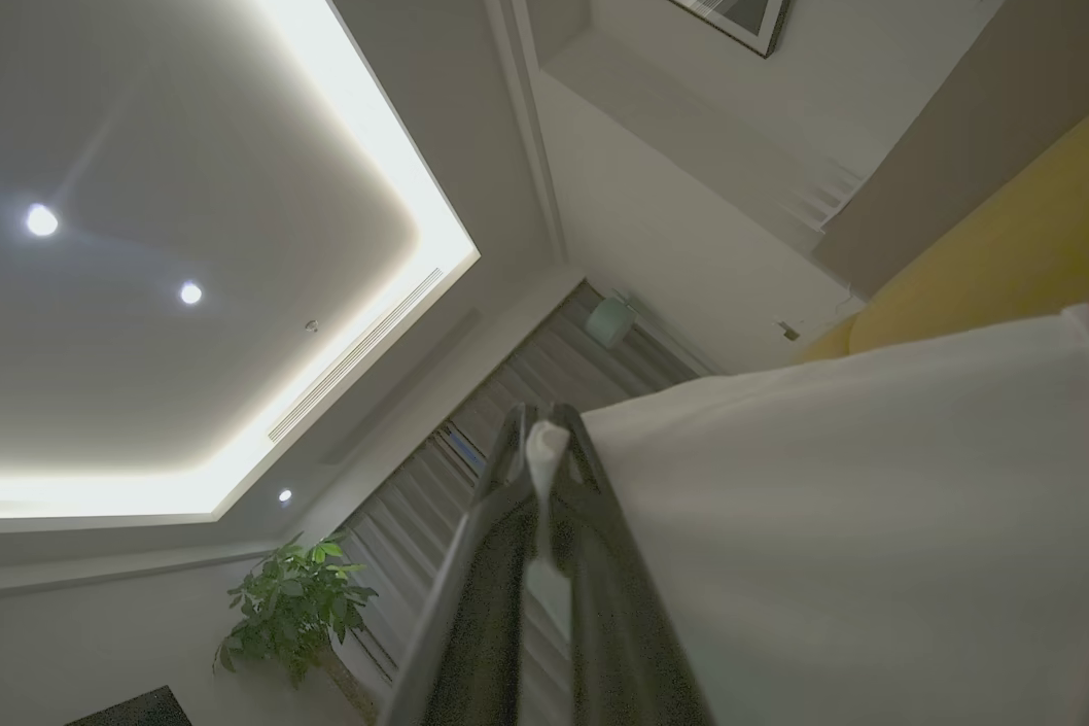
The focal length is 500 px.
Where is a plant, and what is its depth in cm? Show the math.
Pixel: (300, 600)
Opposite edges: (294, 685), (325, 538)
Size in pixels = sqrt((325 - 294)**2 + (685 - 538)**2) = 150 px
True size ~ 80.7 cm
Distance from the camera = focal length * true size / size in pixels = 500 * 80.7 / 150 = 269.0 cm
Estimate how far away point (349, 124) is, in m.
1.999
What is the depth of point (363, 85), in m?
1.851
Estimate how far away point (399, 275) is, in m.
2.876
